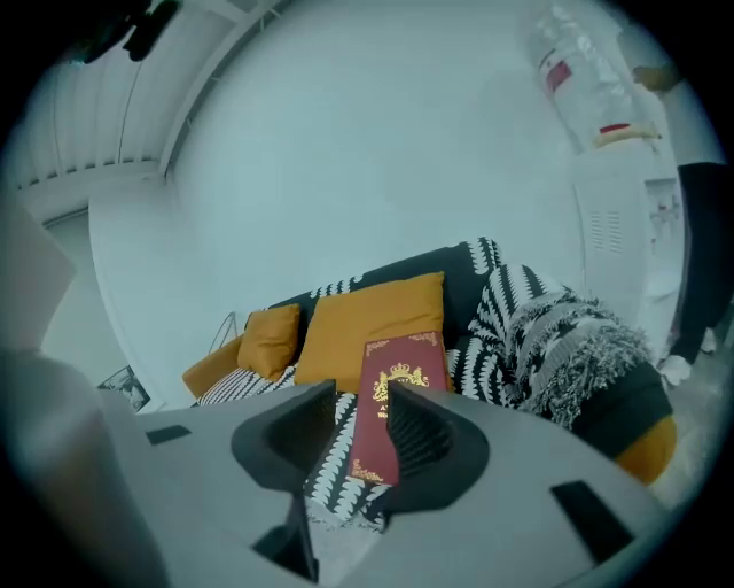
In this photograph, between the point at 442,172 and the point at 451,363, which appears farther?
the point at 442,172

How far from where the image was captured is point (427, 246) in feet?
1.994

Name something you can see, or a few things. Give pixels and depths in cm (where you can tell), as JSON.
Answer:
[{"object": "large orange cushion", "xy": [374, 322], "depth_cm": 49.3}, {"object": "fringed throw", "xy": [549, 333]}, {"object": "red book", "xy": [401, 361], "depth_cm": 32.8}, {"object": "striped seat", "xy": [258, 385], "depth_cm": 65.3}]

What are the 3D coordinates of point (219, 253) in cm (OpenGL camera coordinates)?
(-113.4, 33.5, -110.4)

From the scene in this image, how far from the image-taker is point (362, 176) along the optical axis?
59.8cm

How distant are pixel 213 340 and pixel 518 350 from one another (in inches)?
85.54

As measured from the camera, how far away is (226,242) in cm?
103.0

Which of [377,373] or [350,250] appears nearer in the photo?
[377,373]

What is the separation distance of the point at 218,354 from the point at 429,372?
125.8cm

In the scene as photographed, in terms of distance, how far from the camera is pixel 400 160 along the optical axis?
52.9 centimetres

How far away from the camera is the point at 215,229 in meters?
1.034

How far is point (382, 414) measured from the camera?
0.901ft

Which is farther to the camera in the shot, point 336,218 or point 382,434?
point 336,218

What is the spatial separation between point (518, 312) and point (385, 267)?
18.89 inches

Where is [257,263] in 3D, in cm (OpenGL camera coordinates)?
(-67.2, 20.4, -97.6)

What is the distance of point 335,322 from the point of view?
0.574 metres

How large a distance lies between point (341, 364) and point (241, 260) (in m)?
1.048

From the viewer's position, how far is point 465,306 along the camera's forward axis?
527 millimetres
